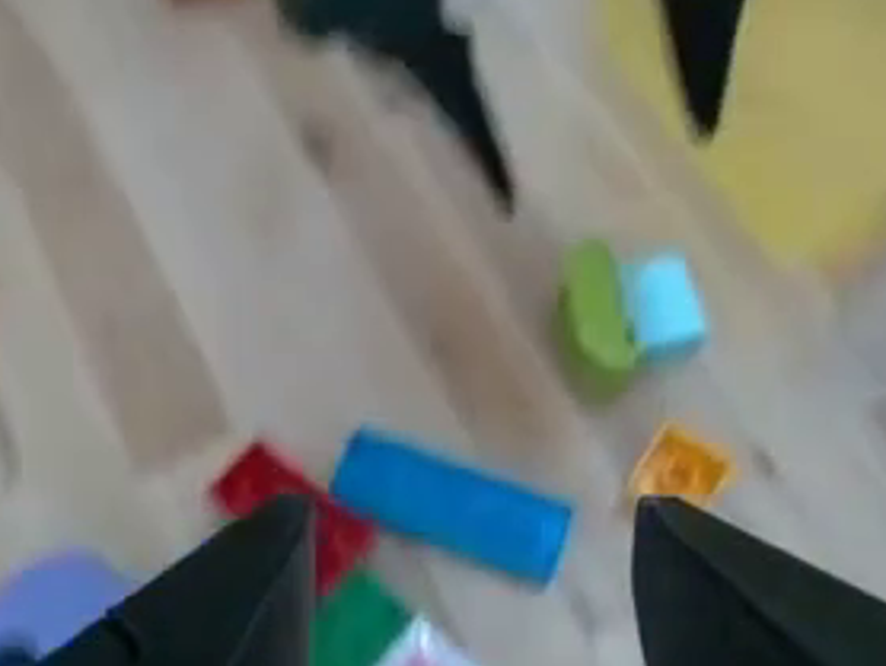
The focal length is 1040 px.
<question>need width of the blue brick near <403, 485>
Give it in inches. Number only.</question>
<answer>1.3</answer>
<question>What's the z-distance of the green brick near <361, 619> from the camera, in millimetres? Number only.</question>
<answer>398</answer>
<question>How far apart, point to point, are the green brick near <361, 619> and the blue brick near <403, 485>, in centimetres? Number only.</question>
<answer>5.7</answer>
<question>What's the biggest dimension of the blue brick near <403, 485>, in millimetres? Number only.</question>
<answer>97</answer>
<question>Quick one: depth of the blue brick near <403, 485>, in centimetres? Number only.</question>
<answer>42.4</answer>
